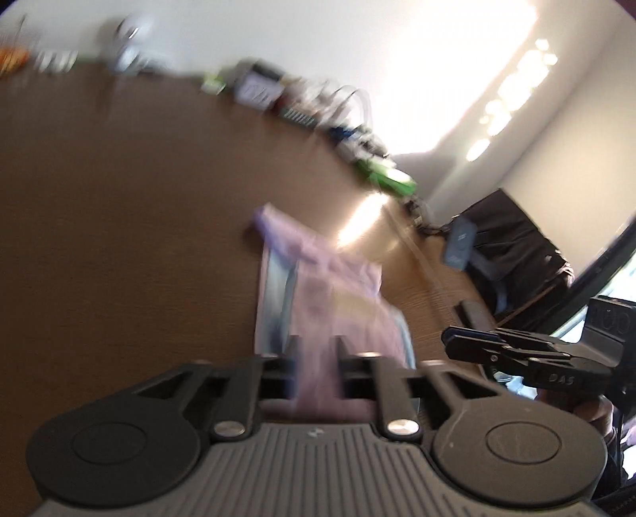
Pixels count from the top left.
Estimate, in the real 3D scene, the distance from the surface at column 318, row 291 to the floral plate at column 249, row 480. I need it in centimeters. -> I can't tell, because I don't see any floral plate.
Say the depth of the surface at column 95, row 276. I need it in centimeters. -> About 18.7 centimetres from the camera.
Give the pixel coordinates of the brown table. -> column 119, row 198
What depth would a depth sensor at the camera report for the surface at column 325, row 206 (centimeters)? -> Depth: 44.3 centimetres.
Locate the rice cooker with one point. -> I don't see the rice cooker anywhere in the frame.
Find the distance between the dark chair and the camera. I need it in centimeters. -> Roughly 82.3 centimetres from the viewpoint.
